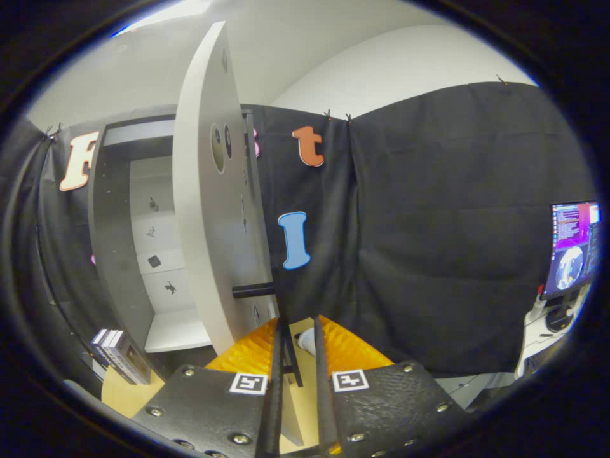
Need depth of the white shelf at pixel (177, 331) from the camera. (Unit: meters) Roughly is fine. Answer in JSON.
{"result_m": 0.43}
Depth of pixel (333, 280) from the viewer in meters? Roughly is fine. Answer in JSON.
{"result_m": 1.23}
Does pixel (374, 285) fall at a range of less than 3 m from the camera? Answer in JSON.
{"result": true}
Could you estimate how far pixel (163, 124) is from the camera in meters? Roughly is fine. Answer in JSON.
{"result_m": 0.36}
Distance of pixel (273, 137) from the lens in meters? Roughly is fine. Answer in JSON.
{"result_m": 1.02}
